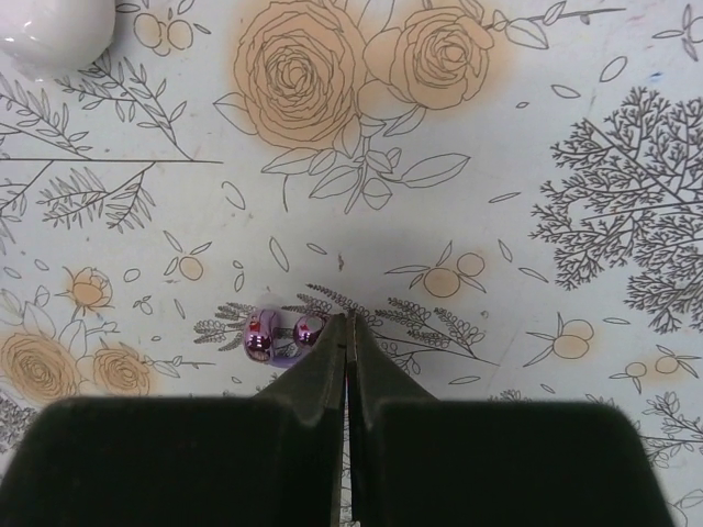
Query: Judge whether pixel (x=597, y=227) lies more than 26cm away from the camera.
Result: no
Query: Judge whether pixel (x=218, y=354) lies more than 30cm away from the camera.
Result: no
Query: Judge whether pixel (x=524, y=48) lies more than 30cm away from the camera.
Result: no
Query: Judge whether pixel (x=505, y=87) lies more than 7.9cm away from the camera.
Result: yes
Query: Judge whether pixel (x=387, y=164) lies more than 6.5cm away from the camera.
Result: yes
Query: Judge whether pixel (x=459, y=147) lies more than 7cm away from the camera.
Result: yes
